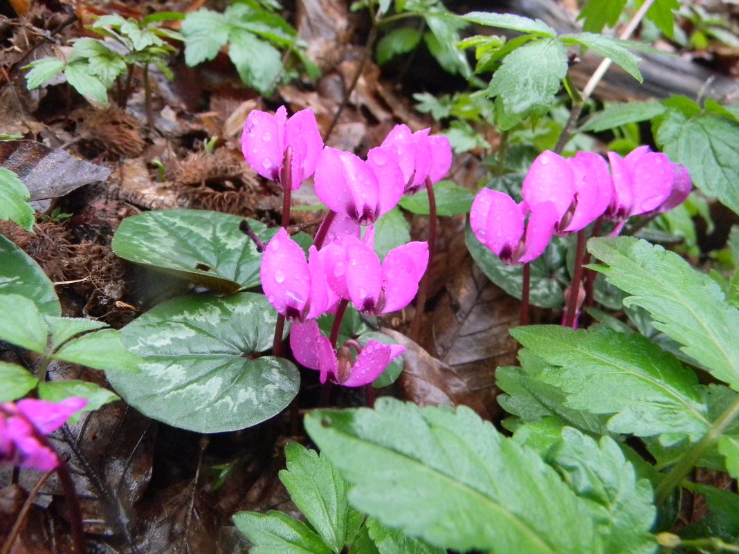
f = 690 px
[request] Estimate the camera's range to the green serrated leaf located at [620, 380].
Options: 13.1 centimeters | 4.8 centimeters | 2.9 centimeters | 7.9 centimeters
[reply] 13.1 centimeters
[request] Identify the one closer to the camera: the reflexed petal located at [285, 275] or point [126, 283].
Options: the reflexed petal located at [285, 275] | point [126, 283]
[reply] the reflexed petal located at [285, 275]
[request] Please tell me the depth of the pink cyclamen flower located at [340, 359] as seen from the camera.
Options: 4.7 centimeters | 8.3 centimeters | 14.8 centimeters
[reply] 14.8 centimeters
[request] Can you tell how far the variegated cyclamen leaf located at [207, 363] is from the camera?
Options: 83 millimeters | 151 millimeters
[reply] 151 millimeters
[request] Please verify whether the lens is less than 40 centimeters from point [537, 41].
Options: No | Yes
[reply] Yes
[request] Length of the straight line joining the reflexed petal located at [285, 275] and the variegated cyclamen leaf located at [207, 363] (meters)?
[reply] 0.031 meters
